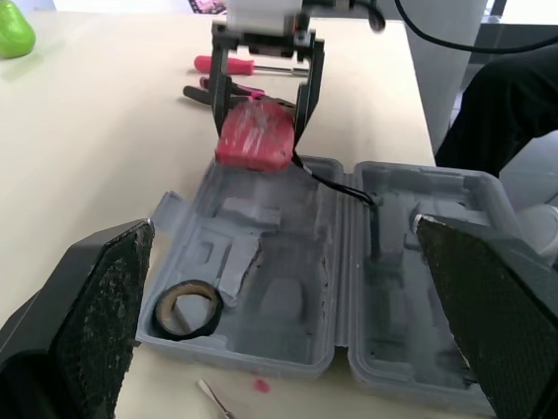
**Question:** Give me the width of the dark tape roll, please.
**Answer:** ~4.5 centimetres

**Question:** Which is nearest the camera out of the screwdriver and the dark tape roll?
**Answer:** The dark tape roll

